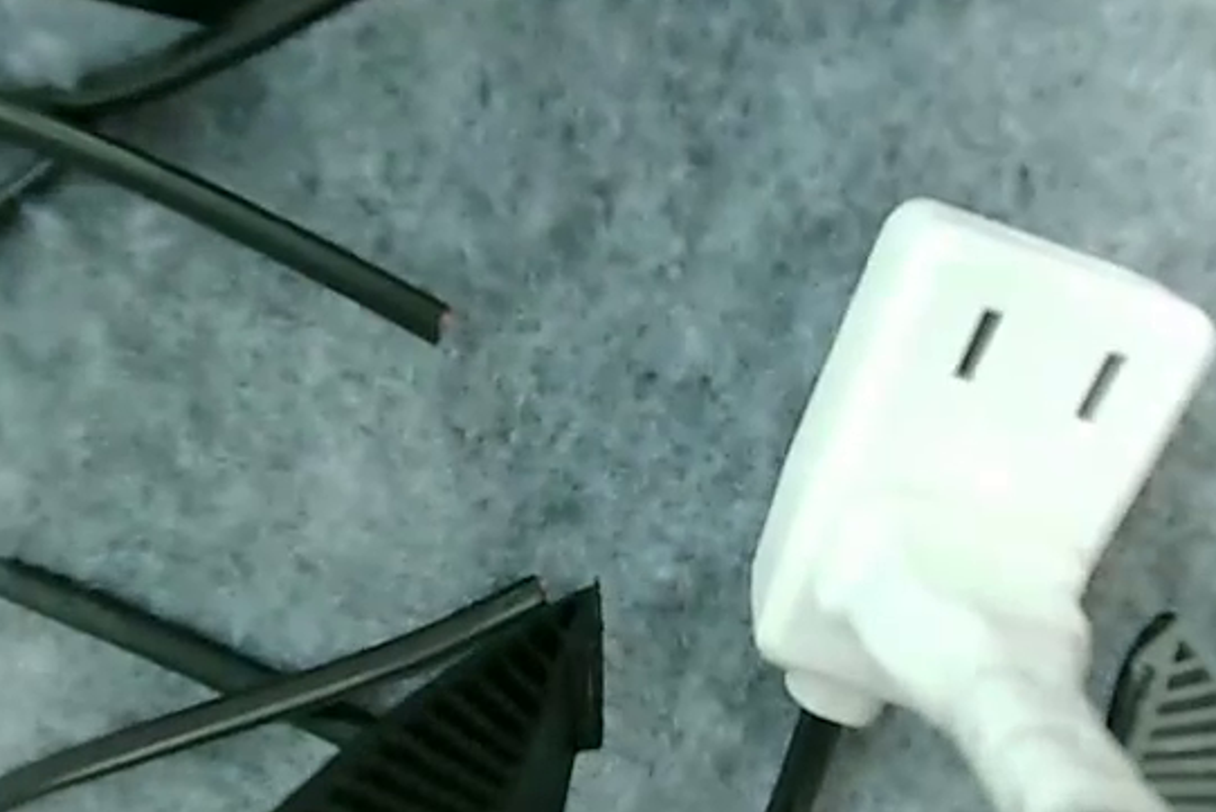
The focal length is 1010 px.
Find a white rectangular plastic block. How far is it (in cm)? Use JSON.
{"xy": [1008, 381], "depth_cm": 9.4}
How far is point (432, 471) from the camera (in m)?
0.12
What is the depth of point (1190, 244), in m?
0.11
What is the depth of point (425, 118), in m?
0.11
